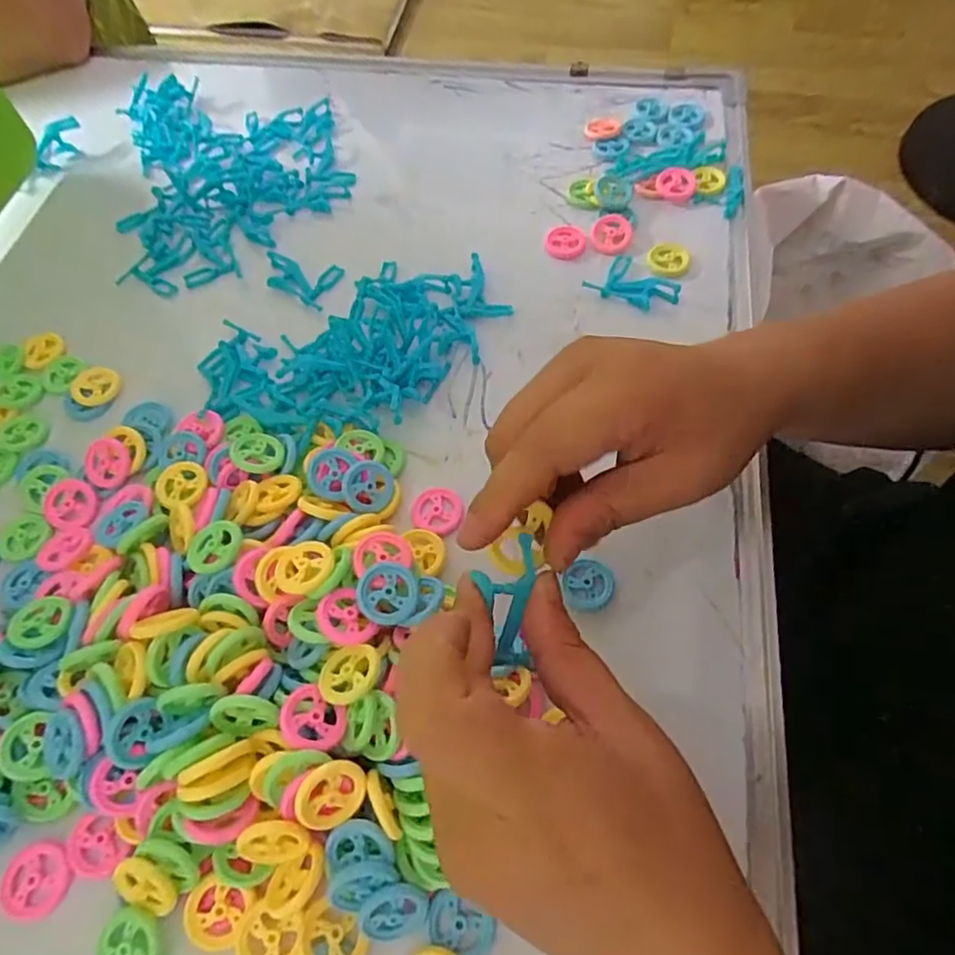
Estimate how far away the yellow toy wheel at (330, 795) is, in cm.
25.1
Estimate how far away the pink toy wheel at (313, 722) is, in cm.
26.4
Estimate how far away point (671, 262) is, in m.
0.421
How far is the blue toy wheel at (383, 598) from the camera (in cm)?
28.8
